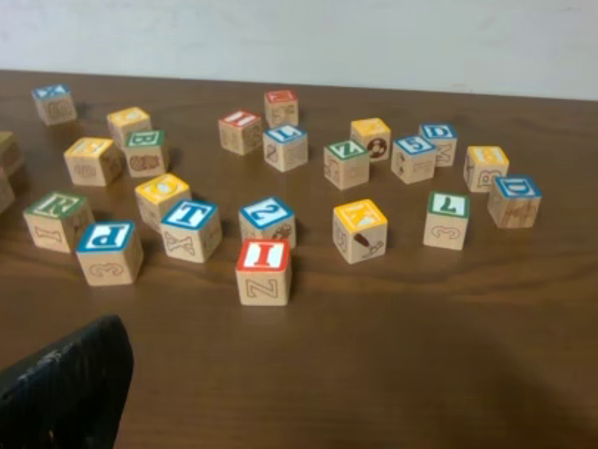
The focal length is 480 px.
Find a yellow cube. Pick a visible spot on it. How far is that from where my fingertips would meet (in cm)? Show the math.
Where the fingertips would meet: pixel (363, 357), depth ≈ 9.5 cm
Yellow cube: pixel (164, 191), depth ≈ 35.3 cm
Forward = object depth − fingertip depth = 35.3 − 9.5 = 25.8 cm
Right of the fingertips ≈ -14.7 cm
Down from the fingertips ≈ -2.7 cm
Straight-line distance = √(forward² + right² + down²) = √(25.8² + (-14.7)² + (-2.7)²) = 29.8 cm
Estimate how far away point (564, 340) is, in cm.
29.0
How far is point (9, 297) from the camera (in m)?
0.303
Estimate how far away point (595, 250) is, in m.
0.361
